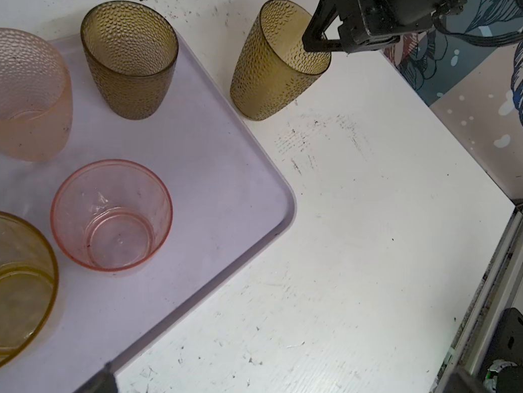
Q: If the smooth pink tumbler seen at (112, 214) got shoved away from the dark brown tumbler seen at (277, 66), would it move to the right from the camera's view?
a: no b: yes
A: a
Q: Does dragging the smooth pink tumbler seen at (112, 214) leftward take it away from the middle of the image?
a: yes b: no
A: a
